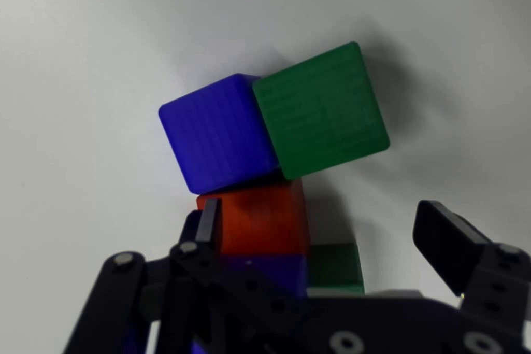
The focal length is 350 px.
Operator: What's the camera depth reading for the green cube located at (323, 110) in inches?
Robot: 6.3
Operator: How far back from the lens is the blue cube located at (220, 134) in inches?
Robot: 6.8
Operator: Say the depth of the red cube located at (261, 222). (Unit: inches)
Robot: 7.0
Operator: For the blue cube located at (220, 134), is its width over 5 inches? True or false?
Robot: false
